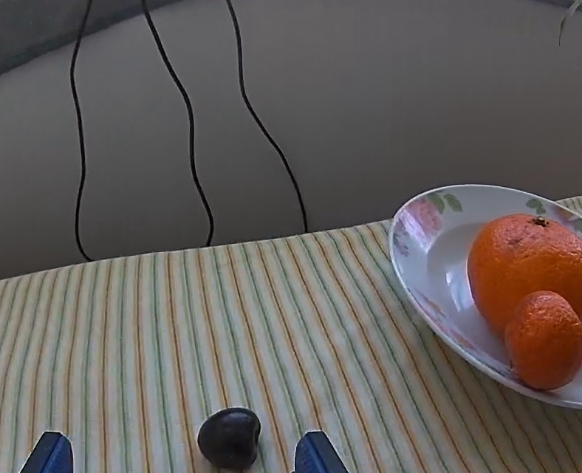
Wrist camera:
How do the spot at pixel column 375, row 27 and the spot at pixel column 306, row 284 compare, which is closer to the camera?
Between the spot at pixel column 306, row 284 and the spot at pixel column 375, row 27, the nearer to the camera turns out to be the spot at pixel column 306, row 284.

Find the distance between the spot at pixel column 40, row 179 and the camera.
In this image, the depth of the spot at pixel column 40, row 179 is roughly 0.368 m.

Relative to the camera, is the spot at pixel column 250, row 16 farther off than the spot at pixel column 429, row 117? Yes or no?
no

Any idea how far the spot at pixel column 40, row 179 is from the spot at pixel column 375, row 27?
A straight line from the spot at pixel column 40, row 179 to the spot at pixel column 375, row 27 would be 0.342 m long.

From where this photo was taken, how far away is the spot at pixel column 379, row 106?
Relative to the camera, the spot at pixel column 379, row 106 sits at a depth of 0.438 m.

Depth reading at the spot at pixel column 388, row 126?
From the viewpoint of this photo, the spot at pixel column 388, row 126 is 0.452 m away.

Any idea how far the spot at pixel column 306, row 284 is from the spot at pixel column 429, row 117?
From the spot at pixel column 306, row 284 to the spot at pixel column 429, row 117 it is 0.290 m.

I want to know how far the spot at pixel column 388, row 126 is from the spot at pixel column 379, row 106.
The distance from the spot at pixel column 388, row 126 to the spot at pixel column 379, row 106 is 0.024 m.

